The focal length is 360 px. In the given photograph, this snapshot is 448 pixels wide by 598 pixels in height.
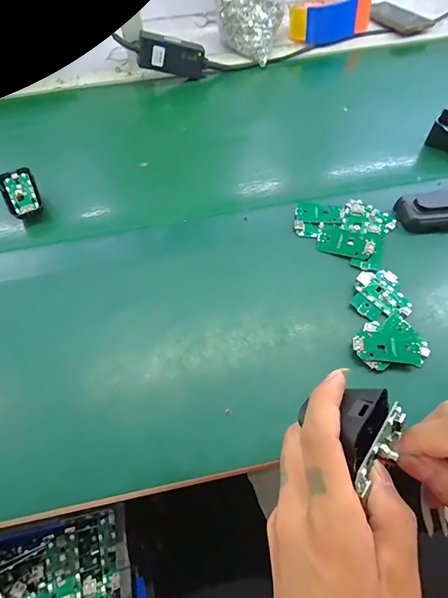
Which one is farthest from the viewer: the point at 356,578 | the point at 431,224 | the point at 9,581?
the point at 431,224

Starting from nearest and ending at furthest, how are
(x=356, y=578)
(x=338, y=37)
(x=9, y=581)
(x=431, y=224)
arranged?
(x=356, y=578)
(x=9, y=581)
(x=431, y=224)
(x=338, y=37)

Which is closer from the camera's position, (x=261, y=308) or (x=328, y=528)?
(x=328, y=528)

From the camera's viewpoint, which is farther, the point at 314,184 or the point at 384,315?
the point at 314,184

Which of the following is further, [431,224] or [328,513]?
[431,224]

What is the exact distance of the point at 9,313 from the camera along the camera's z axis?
399 millimetres

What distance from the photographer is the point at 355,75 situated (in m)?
0.780

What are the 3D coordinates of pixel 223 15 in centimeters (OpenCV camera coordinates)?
(-0.1, -54.0, 69.1)

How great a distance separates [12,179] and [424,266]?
1.748ft

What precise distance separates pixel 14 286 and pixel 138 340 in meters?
0.164

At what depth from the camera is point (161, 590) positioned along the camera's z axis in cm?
40.8

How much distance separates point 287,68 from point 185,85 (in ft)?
0.730

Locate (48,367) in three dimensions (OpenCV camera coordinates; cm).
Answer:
(-17.8, 7.0, 36.9)

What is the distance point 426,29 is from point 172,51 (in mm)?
538

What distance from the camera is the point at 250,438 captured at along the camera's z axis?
1.121ft

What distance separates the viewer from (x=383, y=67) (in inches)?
30.57

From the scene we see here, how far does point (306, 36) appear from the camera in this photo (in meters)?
0.735

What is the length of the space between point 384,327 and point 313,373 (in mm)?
86

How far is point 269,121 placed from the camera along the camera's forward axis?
0.771 metres

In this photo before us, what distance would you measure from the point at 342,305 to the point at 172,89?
558 mm

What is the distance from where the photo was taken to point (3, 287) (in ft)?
1.349

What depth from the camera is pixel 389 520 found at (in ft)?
0.574

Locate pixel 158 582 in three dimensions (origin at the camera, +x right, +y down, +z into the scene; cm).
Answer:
(-7.4, 32.1, 41.1)
